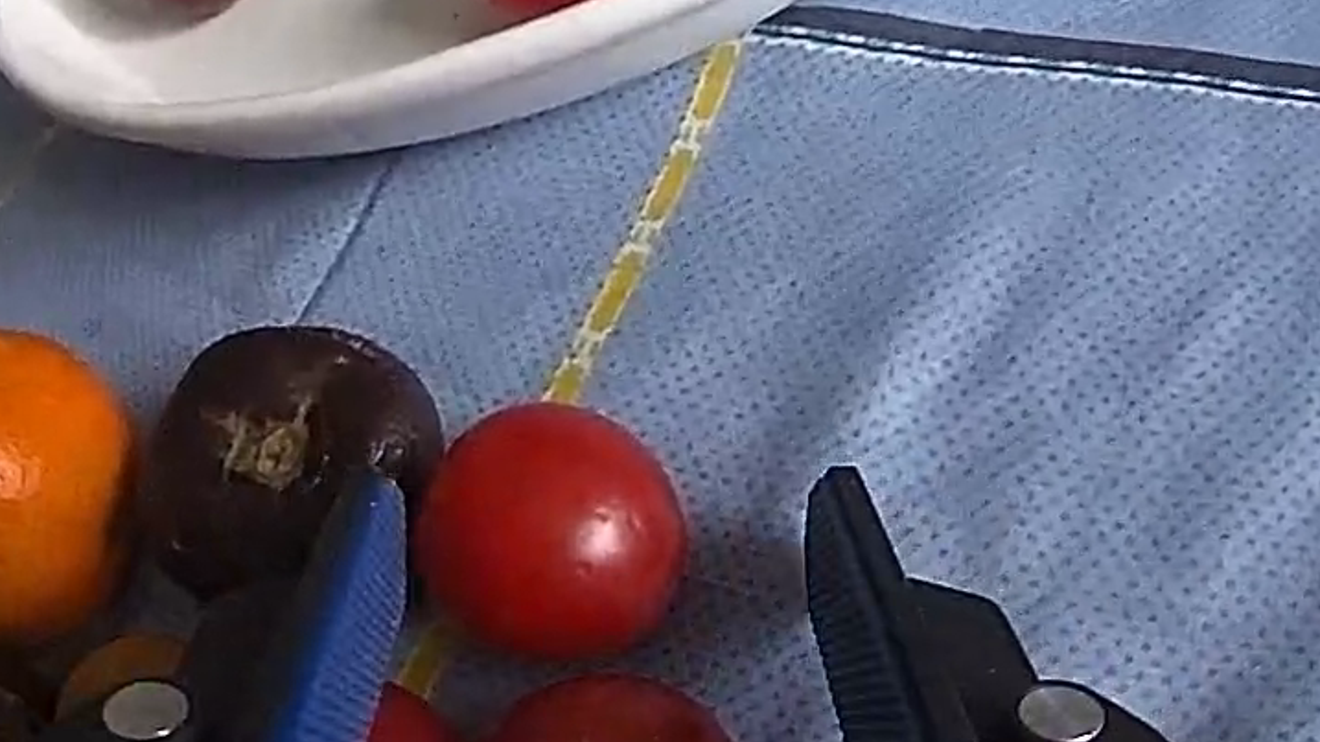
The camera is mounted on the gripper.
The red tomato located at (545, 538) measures 3.0 cm across.
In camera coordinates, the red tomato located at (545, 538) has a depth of 11.8 cm.
